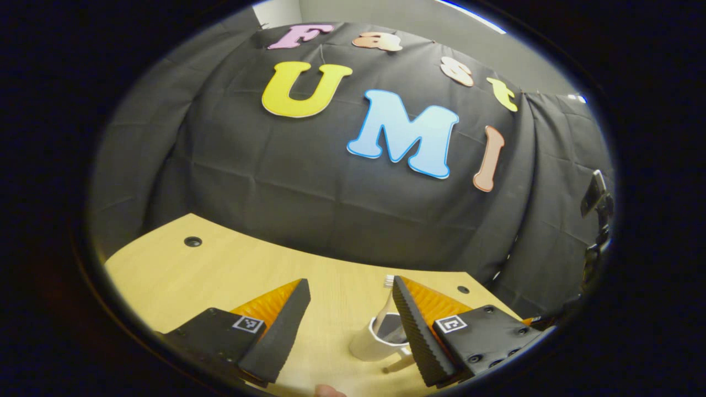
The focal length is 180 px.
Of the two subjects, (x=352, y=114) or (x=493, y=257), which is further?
(x=493, y=257)

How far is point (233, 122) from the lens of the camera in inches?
23.78

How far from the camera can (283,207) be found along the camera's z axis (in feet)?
2.248

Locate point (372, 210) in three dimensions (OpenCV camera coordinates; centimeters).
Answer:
(8.2, 4.2, 71.4)

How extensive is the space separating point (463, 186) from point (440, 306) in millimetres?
802

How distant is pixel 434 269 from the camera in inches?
31.13

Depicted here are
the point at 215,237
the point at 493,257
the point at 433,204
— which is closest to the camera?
the point at 215,237

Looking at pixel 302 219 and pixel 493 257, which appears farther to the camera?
pixel 493 257

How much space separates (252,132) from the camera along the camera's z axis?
2.056 feet

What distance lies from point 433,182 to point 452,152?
18.9cm

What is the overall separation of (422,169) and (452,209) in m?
0.265

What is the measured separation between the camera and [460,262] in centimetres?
79.7

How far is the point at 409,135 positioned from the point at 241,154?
725 mm

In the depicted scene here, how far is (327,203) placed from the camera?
0.699m

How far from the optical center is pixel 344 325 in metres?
0.302

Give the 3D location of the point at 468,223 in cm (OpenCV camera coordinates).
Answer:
(59.0, 12.2, 75.3)

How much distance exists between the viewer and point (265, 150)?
2.121 feet

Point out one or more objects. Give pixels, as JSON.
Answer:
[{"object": "cup", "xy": [375, 342]}]
